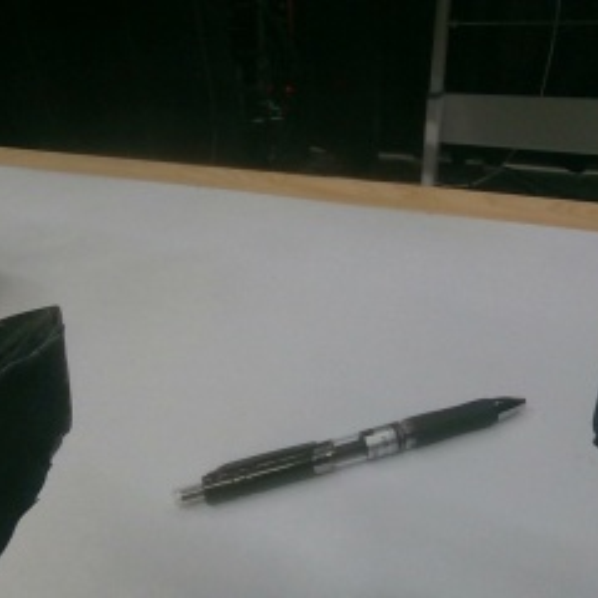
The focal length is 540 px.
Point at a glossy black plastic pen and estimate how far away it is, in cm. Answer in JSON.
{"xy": [355, 452], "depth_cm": 21.4}
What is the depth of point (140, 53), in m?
1.49
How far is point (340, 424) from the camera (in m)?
0.23
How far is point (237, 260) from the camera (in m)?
0.36
